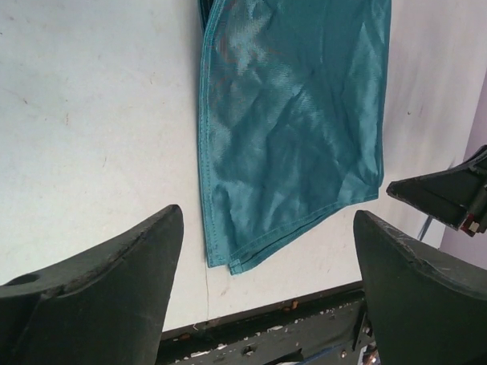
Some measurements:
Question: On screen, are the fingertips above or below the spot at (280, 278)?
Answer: above

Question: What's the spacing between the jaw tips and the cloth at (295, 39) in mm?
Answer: 185

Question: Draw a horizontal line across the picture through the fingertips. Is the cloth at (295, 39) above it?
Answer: yes

